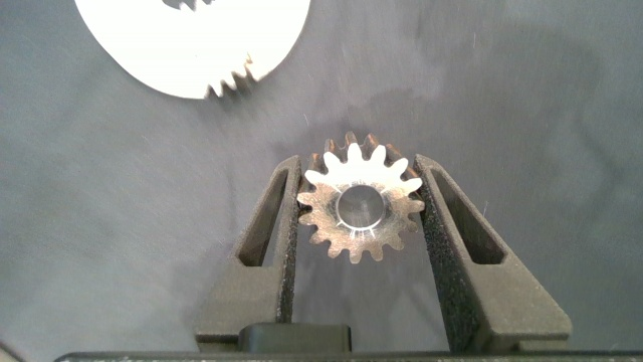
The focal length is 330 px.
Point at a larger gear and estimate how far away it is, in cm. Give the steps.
Position in the image: (191, 50)
Edge pixels: (104, 49), (290, 49)
Size in the image = 290 - 104 = 186 px
Physical size ≈ 11.1 cm
Depth = focal length × physical size / size in the image = 330 × 11.1 / 186 = 19.7 cm
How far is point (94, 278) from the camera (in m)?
0.219
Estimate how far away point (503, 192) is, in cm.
20.1
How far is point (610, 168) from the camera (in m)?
0.198
